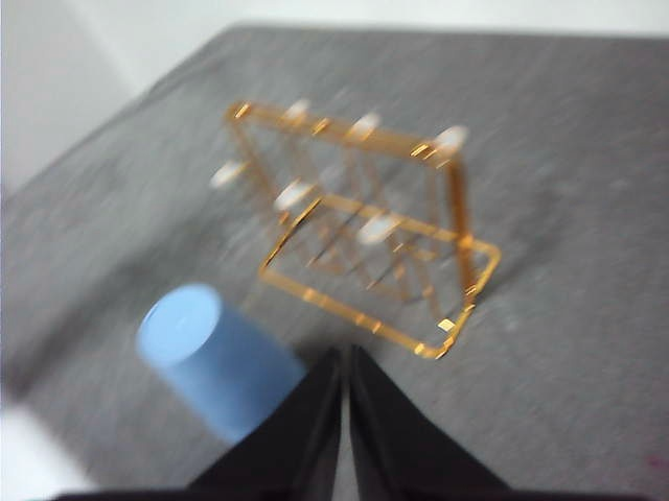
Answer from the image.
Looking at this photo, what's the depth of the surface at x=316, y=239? 53.4 cm
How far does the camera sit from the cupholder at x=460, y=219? 34.4 cm
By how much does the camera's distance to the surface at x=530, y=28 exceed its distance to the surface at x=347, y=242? 16.9 cm
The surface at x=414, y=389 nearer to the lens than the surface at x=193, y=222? yes
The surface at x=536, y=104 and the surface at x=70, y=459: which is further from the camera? the surface at x=536, y=104
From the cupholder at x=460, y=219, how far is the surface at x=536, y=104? 32.1 cm
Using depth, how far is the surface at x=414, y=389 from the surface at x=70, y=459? 32.3 cm
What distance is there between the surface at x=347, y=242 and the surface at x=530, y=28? 44.5 cm
